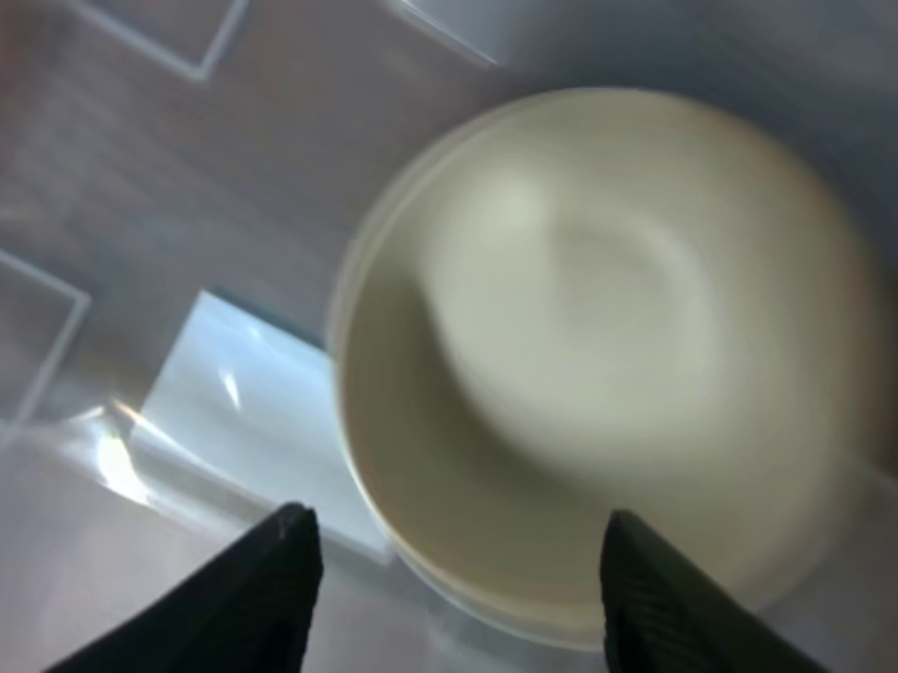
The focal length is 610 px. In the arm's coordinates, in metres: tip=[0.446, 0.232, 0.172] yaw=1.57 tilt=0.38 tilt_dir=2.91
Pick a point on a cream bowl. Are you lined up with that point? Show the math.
Cream bowl: pixel (610, 337)
Spot straight below the gripper: (423, 413)
Offset right in the image ≈ 0.071 m
Offset up in the image ≈ 0.026 m
Image right, in the arm's axes = (cos(yaw), sin(yaw)) = (cos(1.57), sin(1.57)) = (0.001, 1.000)
Image up, in the arm's axes = (-sin(yaw), cos(yaw)) = (-1.000, 0.001)
Move = offset right × image right + offset up × image up = 0.071 × (0.001, 1.000) + 0.026 × (-1.000, 0.001) = (-0.026, 0.071) m
New position = tip + move = (0.446, 0.232) + (-0.026, 0.071) = (0.420, 0.303) m
Distance to move = √((-0.026)² + 0.071²) = 0.076 m
Lined up (within 0.02 m)? 0.076 ≥ 0.02, so no
